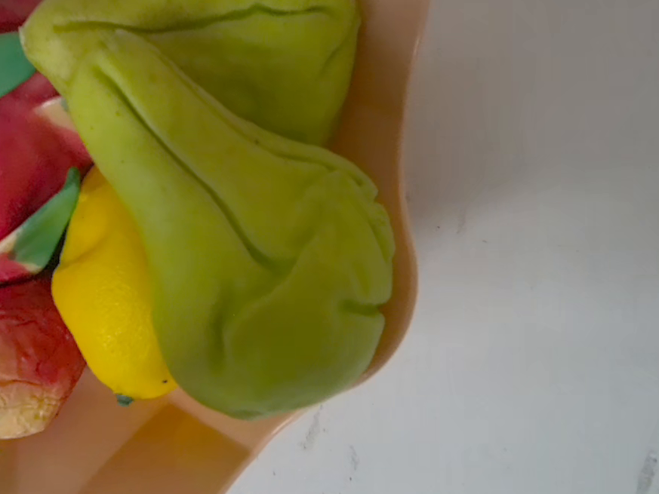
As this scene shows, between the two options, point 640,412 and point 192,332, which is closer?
point 192,332

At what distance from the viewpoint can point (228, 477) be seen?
14.6 centimetres

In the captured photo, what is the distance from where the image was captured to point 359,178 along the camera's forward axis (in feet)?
0.418

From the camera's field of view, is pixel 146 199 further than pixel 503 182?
No

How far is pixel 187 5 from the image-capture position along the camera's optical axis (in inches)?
4.94

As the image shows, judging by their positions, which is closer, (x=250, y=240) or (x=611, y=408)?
(x=250, y=240)

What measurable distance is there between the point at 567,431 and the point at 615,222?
0.238ft

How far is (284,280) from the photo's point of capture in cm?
10.4

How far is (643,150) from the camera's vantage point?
0.653 feet

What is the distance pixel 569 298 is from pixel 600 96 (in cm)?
7.0

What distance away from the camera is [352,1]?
0.502 feet

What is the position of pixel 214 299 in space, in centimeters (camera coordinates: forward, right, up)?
(10.3, -2.4, -1.1)

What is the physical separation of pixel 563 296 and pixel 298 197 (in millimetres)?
128

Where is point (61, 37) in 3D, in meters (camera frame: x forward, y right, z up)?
(0.112, -0.062, 0.045)

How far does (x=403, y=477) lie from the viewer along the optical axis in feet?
0.640

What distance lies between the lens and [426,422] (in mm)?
196

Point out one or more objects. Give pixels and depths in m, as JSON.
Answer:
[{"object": "pear", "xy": [251, 233], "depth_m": 0.104}]

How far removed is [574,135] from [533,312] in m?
0.063
